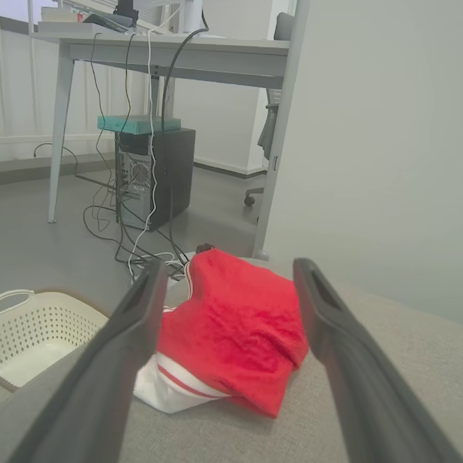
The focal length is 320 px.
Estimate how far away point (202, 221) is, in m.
1.81
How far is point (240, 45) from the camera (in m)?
0.77
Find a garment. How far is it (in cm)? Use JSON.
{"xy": [230, 328], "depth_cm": 26.0}
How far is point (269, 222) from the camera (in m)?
0.85
